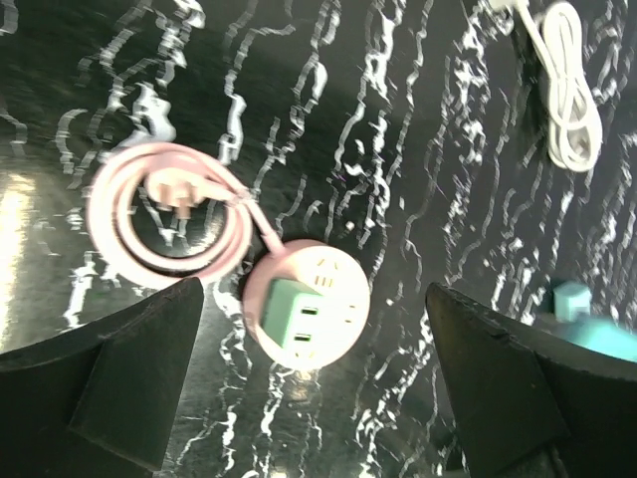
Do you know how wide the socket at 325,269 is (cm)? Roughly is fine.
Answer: 10 cm
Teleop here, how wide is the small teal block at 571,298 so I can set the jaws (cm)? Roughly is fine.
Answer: 4 cm
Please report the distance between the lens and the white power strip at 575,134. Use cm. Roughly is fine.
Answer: 43 cm
